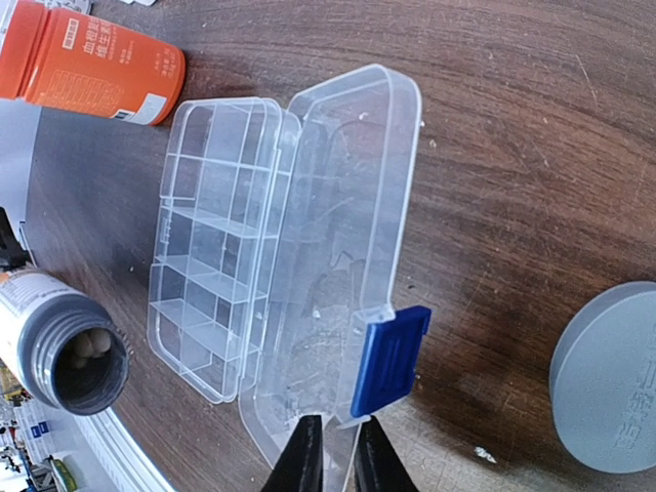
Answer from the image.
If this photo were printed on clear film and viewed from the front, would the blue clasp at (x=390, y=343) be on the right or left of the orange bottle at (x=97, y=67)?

right

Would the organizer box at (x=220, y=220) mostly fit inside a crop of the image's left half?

yes

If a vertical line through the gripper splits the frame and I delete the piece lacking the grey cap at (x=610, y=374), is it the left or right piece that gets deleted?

left

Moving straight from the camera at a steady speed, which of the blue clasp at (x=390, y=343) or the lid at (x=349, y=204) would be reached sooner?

the blue clasp

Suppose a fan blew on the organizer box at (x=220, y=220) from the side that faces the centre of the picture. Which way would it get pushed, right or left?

left

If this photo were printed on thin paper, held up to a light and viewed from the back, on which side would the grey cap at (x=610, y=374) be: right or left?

left

